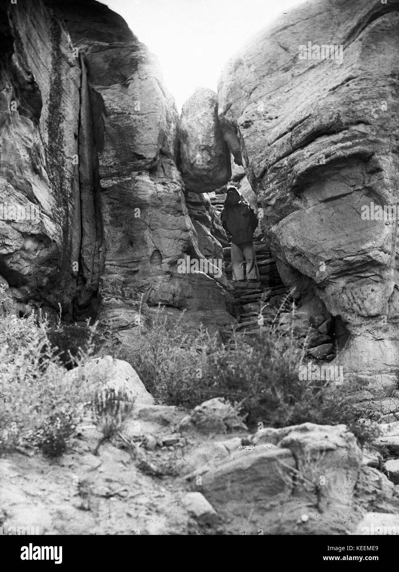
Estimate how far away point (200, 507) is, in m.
5.066
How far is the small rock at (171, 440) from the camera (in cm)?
609.0
